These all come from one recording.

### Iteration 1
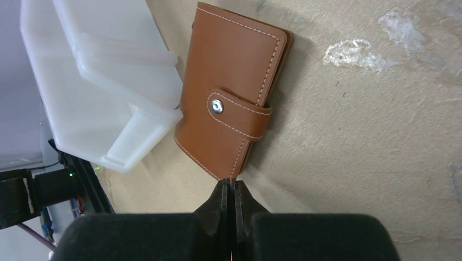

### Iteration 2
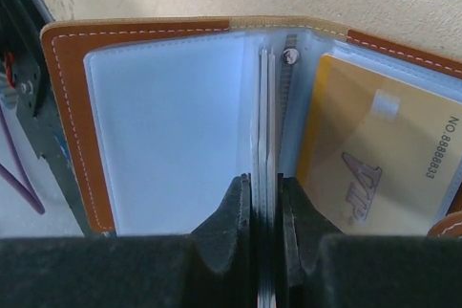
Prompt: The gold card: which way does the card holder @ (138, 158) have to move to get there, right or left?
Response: right

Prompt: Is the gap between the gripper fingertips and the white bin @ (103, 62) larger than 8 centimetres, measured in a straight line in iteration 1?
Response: yes

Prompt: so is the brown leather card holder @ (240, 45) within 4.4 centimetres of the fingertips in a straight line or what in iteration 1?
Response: no

